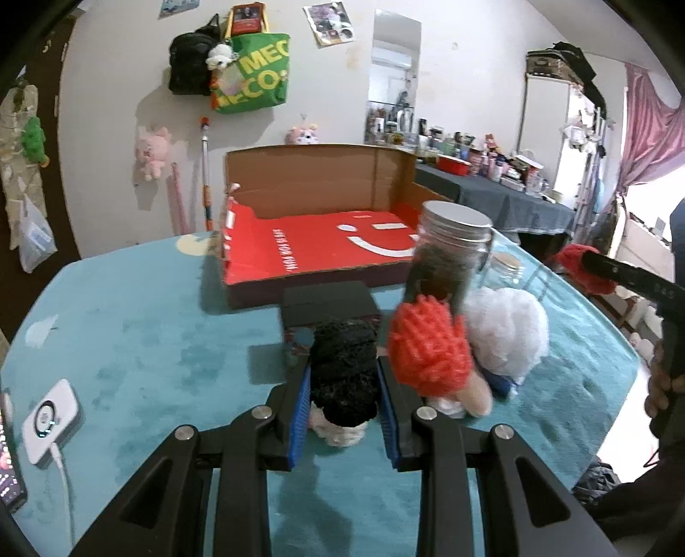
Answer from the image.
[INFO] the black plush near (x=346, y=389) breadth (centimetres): 2.7
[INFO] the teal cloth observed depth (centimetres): 20.7
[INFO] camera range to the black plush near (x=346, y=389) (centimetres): 9.9
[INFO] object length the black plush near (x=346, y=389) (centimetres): 4.6
